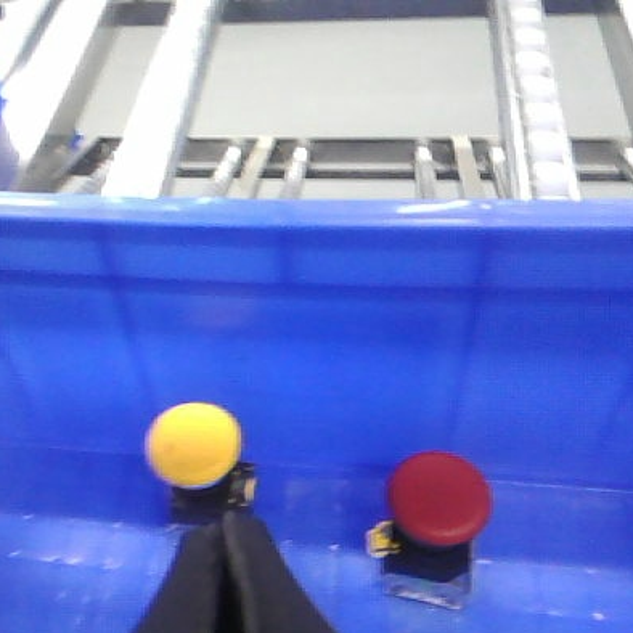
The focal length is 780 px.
From the image, the width of the yellow button near (191, 445) is estimated at 3.7 centimetres.
